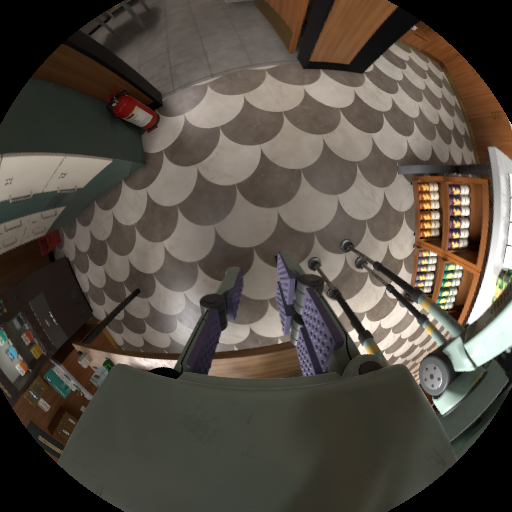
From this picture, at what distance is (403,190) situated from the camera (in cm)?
95.6

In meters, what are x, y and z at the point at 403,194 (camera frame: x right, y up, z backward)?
(1.176, 0.491, -0.967)

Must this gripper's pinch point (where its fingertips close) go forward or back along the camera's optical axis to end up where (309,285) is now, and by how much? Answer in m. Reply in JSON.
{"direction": "back", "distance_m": 0.046}

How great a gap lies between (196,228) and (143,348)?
1.67 m

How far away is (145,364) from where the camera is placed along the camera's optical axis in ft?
1.50

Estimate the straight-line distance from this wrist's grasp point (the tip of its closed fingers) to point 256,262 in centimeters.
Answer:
104.5

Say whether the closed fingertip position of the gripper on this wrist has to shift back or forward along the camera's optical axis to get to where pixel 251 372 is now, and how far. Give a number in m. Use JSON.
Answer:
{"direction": "forward", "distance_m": 0.302}

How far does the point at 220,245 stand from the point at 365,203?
1060mm

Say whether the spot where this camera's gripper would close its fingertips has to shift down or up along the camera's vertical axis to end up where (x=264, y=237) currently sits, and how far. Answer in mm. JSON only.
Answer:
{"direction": "up", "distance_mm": 143}

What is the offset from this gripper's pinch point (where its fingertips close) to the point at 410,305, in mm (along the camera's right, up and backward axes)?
(762, -222, -464)

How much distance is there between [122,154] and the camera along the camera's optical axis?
0.69m

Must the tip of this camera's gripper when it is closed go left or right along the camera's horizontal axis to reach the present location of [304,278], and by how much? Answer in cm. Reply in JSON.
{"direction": "right", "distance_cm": 2.2}

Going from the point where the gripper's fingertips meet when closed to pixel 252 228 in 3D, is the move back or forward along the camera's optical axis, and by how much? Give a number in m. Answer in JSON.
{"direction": "forward", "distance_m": 0.970}

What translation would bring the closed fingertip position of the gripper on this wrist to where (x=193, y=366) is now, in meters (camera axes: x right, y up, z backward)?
(-0.026, -0.017, 0.077)

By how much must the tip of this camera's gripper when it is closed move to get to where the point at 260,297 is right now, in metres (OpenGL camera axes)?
(0.030, -0.285, -1.136)

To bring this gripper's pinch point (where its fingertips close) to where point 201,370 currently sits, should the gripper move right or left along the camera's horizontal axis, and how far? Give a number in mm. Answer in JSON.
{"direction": "left", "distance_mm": 25}

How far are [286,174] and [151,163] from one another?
36.97 inches

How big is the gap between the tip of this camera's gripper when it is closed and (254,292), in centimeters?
114.8

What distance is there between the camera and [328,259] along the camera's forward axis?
3.795 feet

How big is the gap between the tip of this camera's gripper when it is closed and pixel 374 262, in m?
0.87
